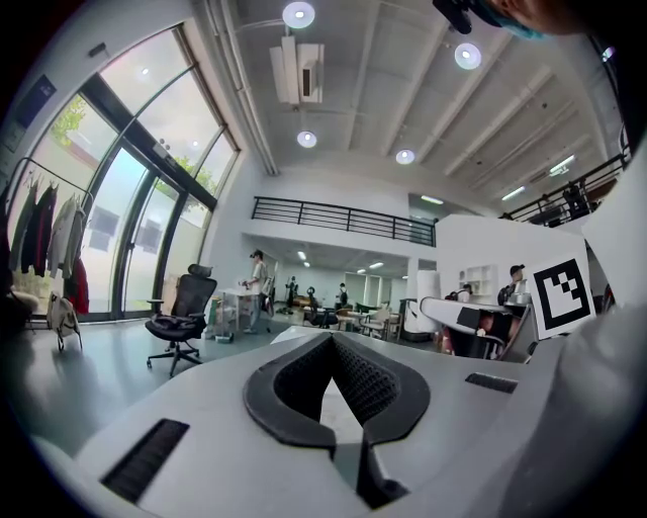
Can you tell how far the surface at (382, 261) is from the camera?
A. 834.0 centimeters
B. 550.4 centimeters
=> B.
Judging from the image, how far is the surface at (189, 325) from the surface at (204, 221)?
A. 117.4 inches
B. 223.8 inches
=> A.
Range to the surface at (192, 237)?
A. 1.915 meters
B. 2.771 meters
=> B.
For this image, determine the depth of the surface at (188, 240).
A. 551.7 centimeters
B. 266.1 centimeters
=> B.
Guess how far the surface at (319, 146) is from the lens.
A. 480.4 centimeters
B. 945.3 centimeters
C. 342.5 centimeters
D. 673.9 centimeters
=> A.
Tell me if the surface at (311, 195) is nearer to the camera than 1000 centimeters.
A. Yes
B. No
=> A.
